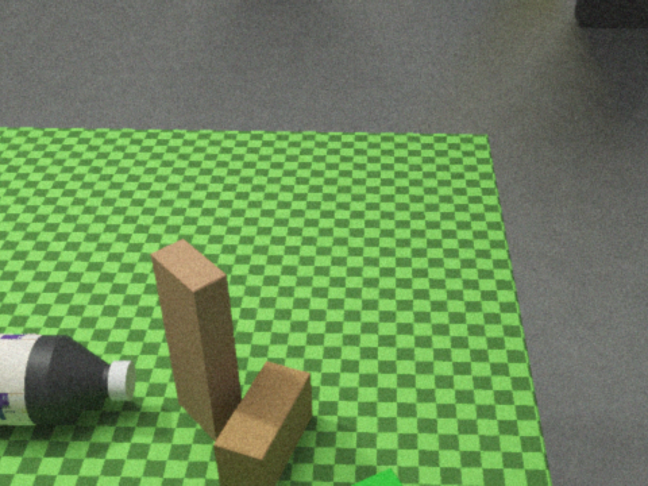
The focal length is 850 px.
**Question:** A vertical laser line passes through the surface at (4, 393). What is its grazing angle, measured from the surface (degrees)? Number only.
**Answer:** 29

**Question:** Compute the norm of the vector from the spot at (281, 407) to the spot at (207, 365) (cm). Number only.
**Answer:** 6

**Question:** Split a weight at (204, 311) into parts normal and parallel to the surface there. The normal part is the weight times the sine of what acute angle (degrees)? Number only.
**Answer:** 1

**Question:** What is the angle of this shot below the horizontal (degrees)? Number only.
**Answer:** 37

